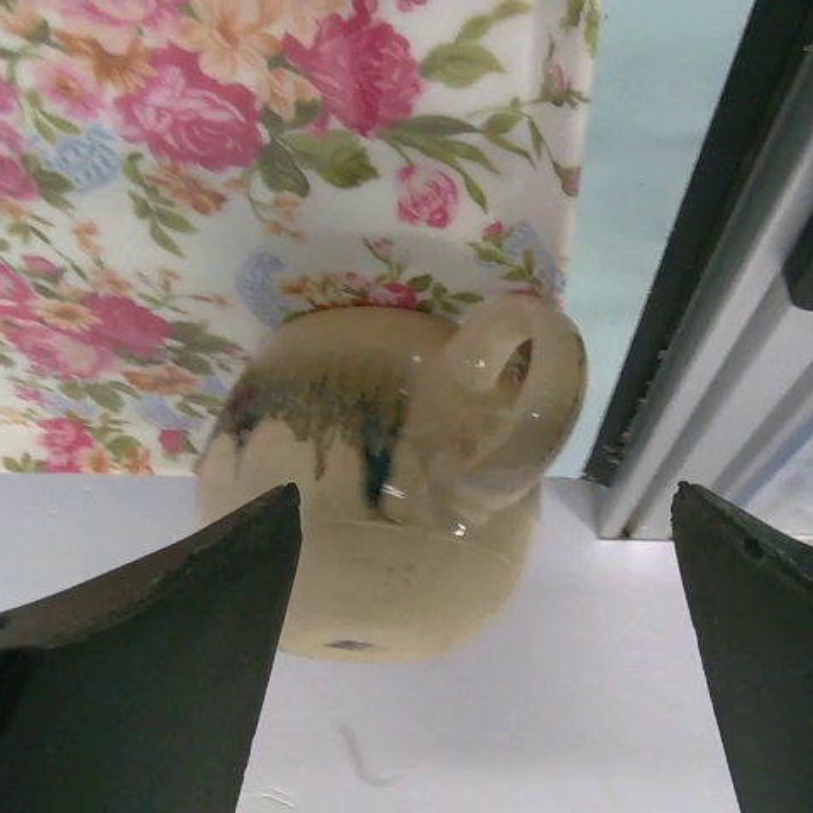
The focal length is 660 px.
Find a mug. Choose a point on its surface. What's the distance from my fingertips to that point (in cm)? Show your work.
Where the fingertips would meet: at (487, 490), depth ≈ 14.9 cm
Mug: at (415, 424), depth ≈ 16.7 cm
Ahead = object depth − fingertip depth = 16.7 − 14.9 = 1.8 cm
Right of the fingertips ≈ -1.8 cm
Down from the fingertips ≈ -1.5 cm
Distance = √(ahead² + right² + down²) = √(1.8² + (-1.8)² + (-1.5)²) = 3.0 cm
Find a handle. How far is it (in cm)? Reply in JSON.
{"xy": [507, 464], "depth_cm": 15.3}
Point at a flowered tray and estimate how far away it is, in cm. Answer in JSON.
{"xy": [182, 176], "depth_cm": 15.7}
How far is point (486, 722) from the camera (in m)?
0.321
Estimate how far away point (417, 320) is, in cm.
19.3
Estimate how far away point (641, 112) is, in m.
0.143
